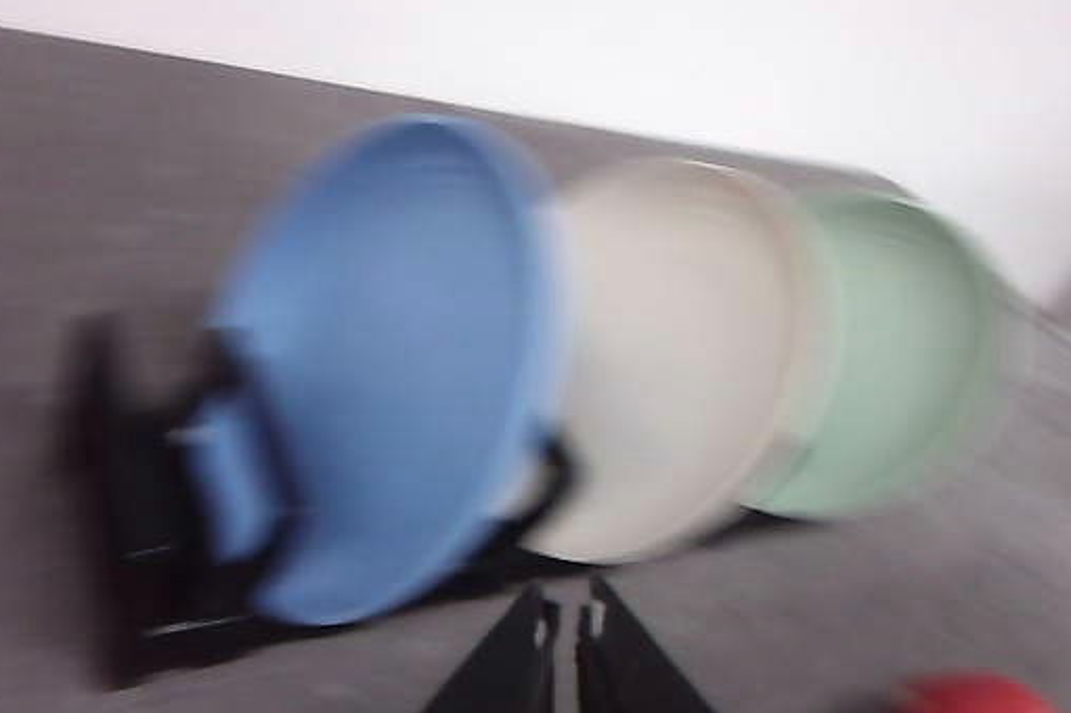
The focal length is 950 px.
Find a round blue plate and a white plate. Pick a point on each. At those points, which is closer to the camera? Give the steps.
Round blue plate: pixel (386, 307), depth ≈ 42.2 cm
White plate: pixel (686, 254), depth ≈ 48.9 cm
Depths: 42.2 < 48.9
Closer to the camera: round blue plate
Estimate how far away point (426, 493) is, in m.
0.37
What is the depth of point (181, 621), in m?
0.35
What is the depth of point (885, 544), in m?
0.61
